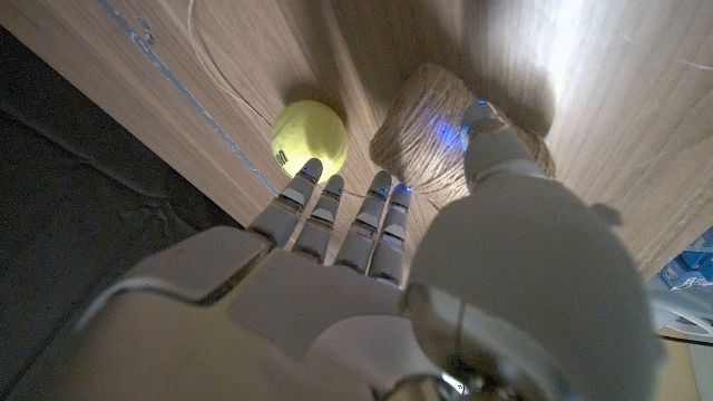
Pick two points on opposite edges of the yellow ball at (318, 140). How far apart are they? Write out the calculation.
Actual size ≈ 6.3 cm
Edges: (272, 134), (348, 144)
Size in pixels = sqrt((348 - 272)^2 + (144 - 134)^2) = 77 px
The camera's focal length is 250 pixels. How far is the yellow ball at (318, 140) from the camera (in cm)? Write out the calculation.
Distance = focal length * actual size / size in pixels = 250 * 6.3 / 77 = 20.5 cm
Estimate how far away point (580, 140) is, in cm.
16.7
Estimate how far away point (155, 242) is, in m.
0.484
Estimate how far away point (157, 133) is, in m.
0.410
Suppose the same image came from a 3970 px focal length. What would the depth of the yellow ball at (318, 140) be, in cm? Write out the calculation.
Distance = focal length * actual size / size in pixels = 3970 * 6.3 / 77 = 324.8 cm
